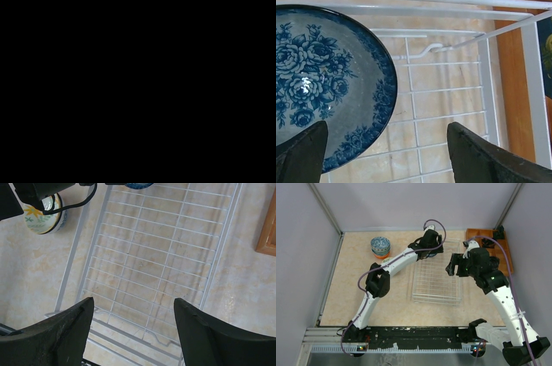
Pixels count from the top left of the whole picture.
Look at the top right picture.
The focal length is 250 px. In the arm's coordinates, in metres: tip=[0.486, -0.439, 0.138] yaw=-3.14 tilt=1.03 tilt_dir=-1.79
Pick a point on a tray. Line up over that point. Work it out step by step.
Tray: at (510, 40)
Going straight down, the gripper lands at: (373, 128)
Gap right in the image ≈ 0.194 m
Gap up in the image ≈ 0.109 m
Image right, in the arm's axes = (cos(yaw), sin(yaw)) = (cos(-3.14), sin(-3.14)) = (-1.000, -0.002)
Image up, in the arm's axes = (-sin(yaw), cos(yaw)) = (0.002, -1.000)
Move = gap right × image right + gap up × image up = 0.194 × (-1.000, -0.002) + 0.109 × (0.002, -1.000) = (-0.194, -0.109) m
New position = tip + move = (0.486, -0.439) + (-0.194, -0.109) = (0.292, -0.548) m
Distance to move = √((-0.194)² + (-0.109)²) = 0.223 m
Already lined up (within 0.02 m)? 0.223 ≥ 0.02, so no
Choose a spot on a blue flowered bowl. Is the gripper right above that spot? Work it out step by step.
Blue flowered bowl: at (288, 78)
Going straight down, the gripper lands at: (373, 128)
Gap right in the image ≈ -0.059 m
Gap up in the image ≈ 0.036 m
Image right, in the arm's axes = (cos(yaw), sin(yaw)) = (cos(-3.14), sin(-3.14)) = (-1.000, -0.002)
Image up, in the arm's axes = (-sin(yaw), cos(yaw)) = (0.002, -1.000)
Move = gap right × image right + gap up × image up = -0.059 × (-1.000, -0.002) + 0.036 × (0.002, -1.000) = (0.059, -0.036) m
New position = tip + move = (0.486, -0.439) + (0.059, -0.036) = (0.545, -0.475) m
Distance to move = √(0.059² + (-0.036)²) = 0.069 m
Lined up (within 0.02 m)? 0.069 ≥ 0.02, so no
